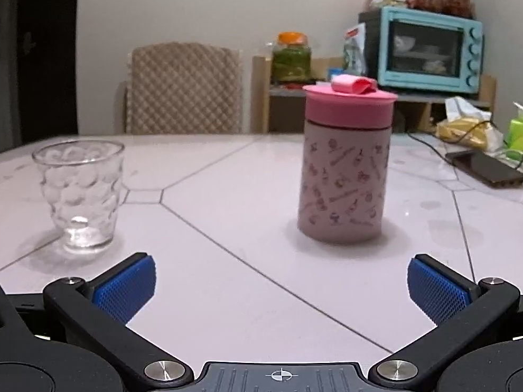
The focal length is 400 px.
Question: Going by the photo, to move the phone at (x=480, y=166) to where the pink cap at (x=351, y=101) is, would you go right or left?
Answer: Left

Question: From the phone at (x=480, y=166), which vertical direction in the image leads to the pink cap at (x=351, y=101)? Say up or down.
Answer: Up

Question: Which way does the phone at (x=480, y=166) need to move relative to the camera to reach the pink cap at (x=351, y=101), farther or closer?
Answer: Closer

